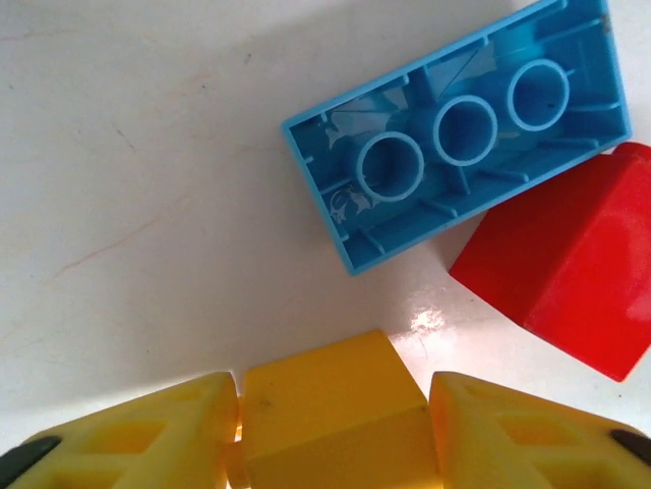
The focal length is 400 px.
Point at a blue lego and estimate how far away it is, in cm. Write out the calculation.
Pixel: (458, 132)
Endpoints: (314, 200), (616, 58)
Span in pixels = √((616 - 314)² + (200 - 58)²) = 334 px
Real span ≈ 6.3 cm
Distance from the camera = focal length · real span / span in pixels = 400 · 6.3 / 334 = 7.5 cm
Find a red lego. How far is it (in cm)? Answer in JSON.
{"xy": [571, 275], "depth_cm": 7.7}
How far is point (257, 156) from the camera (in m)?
0.09
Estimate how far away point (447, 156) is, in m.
0.07
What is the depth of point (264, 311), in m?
0.10
